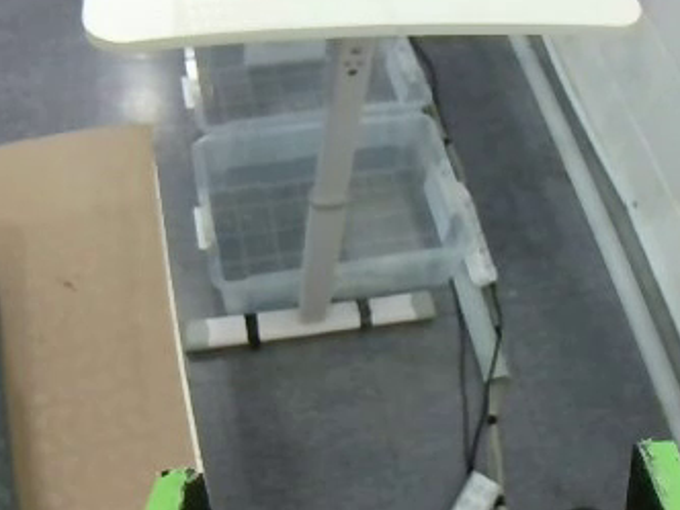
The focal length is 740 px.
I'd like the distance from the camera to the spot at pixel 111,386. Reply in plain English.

From the viewpoint of this photo, the spot at pixel 111,386 is 47.6cm away.

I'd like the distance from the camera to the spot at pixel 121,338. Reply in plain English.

From the viewpoint of this photo, the spot at pixel 121,338 is 49.5cm away.

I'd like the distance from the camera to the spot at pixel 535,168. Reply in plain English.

From the viewpoint of this photo, the spot at pixel 535,168 is 176.3cm away.

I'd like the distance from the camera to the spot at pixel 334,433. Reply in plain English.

From the viewpoint of this photo, the spot at pixel 334,433 is 138.0cm away.

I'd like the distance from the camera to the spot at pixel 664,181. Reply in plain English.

From the viewpoint of this photo, the spot at pixel 664,181 is 148.4cm away.

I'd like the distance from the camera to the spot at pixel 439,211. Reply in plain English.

From the viewpoint of this photo, the spot at pixel 439,211 is 159.3cm away.

